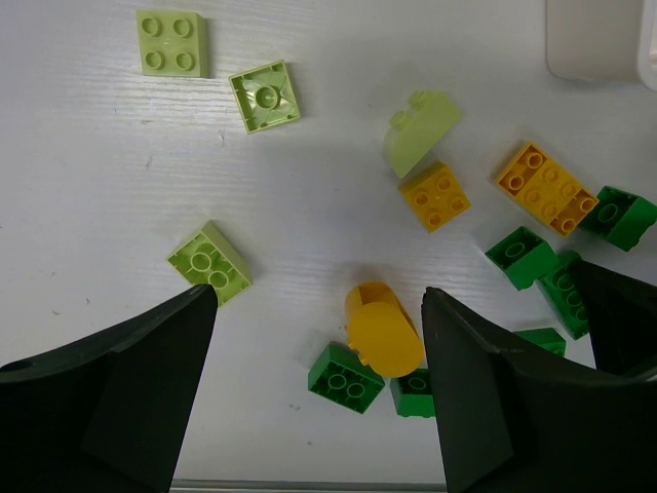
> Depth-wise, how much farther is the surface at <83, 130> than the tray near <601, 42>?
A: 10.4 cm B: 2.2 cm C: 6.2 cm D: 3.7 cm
C
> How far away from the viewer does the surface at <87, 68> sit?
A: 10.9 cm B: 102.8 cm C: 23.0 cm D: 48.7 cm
C
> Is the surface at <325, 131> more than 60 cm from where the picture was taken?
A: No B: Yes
A
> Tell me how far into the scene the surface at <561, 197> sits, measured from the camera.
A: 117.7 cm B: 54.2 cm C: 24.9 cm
C
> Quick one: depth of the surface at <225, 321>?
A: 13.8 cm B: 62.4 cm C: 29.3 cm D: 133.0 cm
C
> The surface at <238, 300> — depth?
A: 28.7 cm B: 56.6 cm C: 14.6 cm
A
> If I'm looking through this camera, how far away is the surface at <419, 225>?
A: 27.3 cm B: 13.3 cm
A
